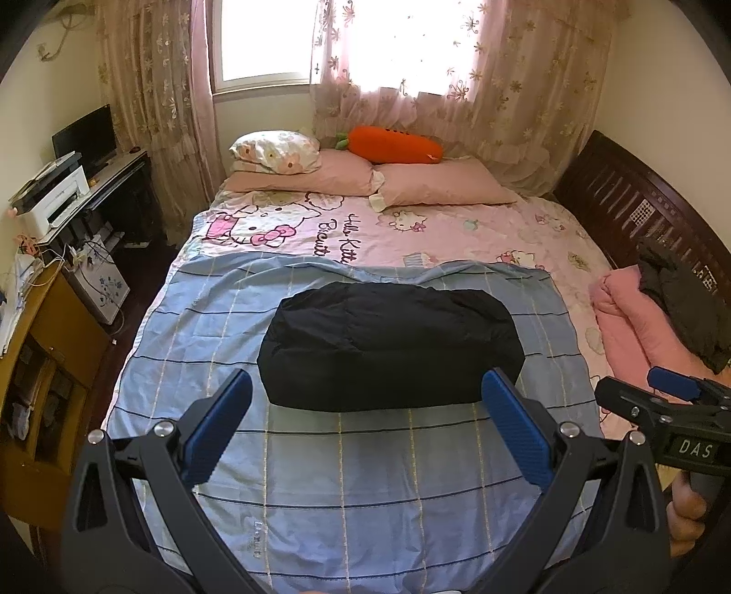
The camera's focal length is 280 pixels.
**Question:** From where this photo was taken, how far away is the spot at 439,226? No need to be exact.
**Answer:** About 1.06 m.

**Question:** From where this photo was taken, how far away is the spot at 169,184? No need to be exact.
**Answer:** About 1.29 m.

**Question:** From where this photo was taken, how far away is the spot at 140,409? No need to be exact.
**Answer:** About 0.48 m.

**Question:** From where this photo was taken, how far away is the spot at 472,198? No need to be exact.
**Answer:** About 1.18 m.

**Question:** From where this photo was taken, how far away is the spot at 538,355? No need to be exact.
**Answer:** About 0.68 m.

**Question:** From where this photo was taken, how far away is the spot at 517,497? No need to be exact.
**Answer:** About 0.43 m.

